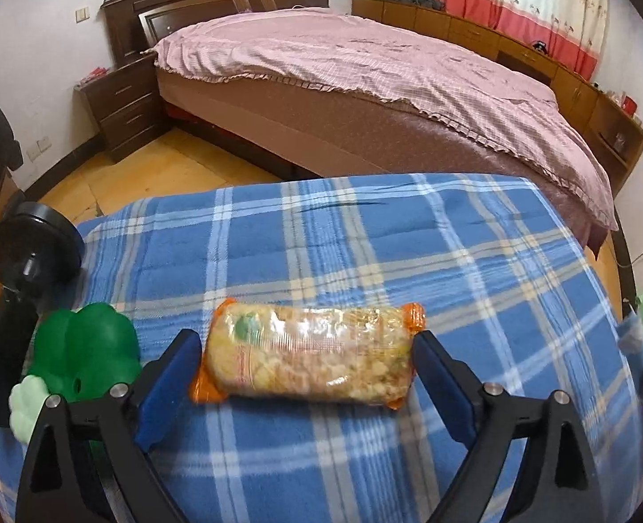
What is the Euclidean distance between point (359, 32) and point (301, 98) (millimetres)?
Approx. 1004 millimeters.
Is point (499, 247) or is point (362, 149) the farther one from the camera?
Point (362, 149).
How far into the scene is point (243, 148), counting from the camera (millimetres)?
Approx. 1029 millimeters.
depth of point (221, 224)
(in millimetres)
Approx. 168 millimeters.
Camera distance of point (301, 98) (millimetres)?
Approx. 680 millimeters.
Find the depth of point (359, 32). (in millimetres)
Approx. 1143 millimeters.
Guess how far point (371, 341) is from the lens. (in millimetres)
Approx. 113 millimeters.
